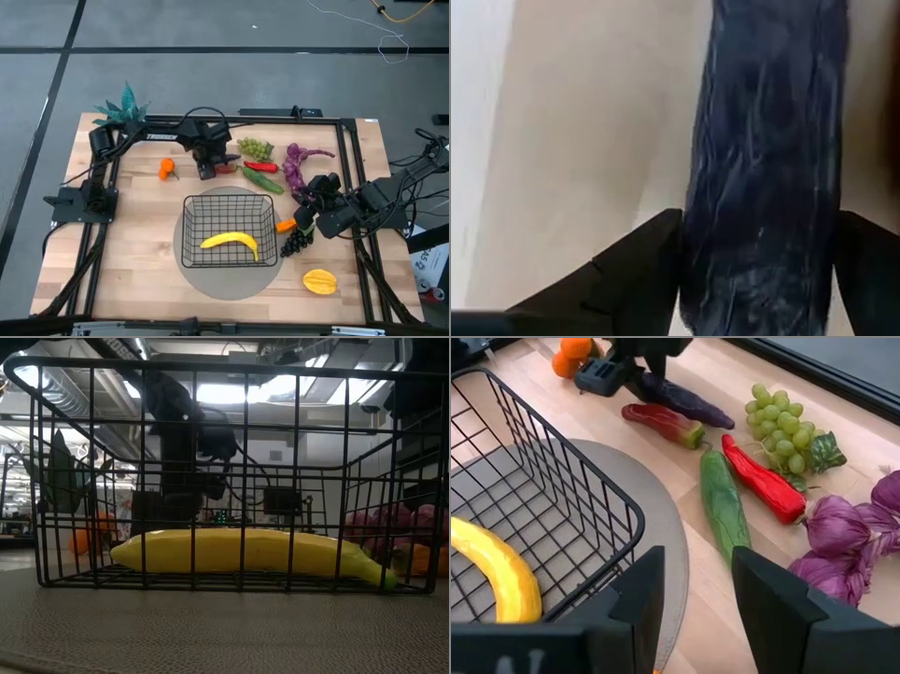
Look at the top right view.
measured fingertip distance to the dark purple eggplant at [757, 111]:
34mm
